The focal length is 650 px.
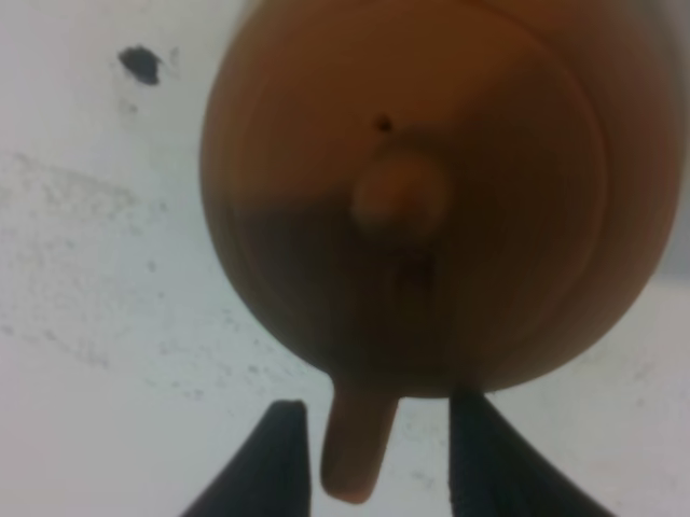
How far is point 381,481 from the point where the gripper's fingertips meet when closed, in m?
0.096

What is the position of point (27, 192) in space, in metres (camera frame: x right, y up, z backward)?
(-0.098, 0.021, -0.203)

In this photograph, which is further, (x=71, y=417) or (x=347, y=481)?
(x=71, y=417)

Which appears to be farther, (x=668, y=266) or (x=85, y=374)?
(x=85, y=374)

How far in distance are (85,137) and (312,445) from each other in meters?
0.116

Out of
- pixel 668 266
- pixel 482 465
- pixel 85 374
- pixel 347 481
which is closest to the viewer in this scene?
pixel 482 465

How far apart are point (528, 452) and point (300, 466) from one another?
0.037 metres

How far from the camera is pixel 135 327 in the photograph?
209 millimetres

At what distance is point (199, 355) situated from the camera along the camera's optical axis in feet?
0.679

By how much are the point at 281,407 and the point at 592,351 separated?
103mm

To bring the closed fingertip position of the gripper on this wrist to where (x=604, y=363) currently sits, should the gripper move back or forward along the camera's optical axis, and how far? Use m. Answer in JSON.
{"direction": "forward", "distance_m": 0.060}

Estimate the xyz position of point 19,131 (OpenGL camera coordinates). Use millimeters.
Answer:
(-97, 38, -197)

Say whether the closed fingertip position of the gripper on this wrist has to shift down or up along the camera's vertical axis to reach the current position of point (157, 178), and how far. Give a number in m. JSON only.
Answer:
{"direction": "up", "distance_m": 0.054}

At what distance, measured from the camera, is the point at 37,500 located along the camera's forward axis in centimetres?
24.2

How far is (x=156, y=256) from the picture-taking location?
19.9 centimetres

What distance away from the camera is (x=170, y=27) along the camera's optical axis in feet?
0.582

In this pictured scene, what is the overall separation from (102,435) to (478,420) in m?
0.164

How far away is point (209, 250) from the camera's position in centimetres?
19.5

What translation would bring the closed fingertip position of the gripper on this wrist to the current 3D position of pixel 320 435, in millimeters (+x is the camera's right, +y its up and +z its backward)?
(-11, -25, -86)

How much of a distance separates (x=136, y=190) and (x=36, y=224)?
1.47 inches

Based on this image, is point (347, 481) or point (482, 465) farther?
point (347, 481)

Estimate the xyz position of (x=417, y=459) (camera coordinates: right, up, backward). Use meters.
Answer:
(0.021, -0.061, -0.201)

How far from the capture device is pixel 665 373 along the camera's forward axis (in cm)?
17.7

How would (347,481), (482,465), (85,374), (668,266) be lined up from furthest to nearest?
(85,374) > (668,266) > (347,481) > (482,465)

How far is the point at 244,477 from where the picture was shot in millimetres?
89

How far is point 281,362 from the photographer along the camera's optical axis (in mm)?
201

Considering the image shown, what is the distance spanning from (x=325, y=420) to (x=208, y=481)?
0.049 m
